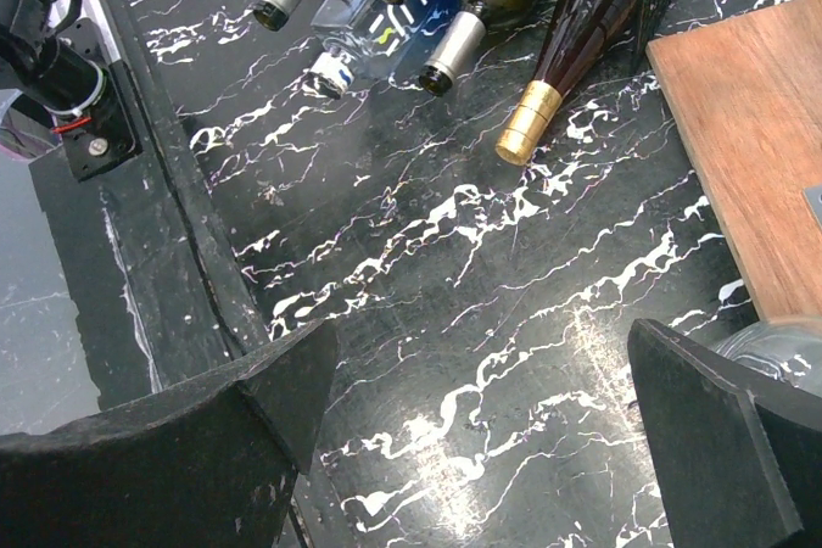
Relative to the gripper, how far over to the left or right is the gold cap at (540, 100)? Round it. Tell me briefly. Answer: 5 centimeters to the right, approximately.
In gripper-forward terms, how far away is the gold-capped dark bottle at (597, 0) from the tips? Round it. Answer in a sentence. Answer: That'd be 35 centimeters.
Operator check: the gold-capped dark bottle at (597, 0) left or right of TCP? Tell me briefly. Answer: Right!
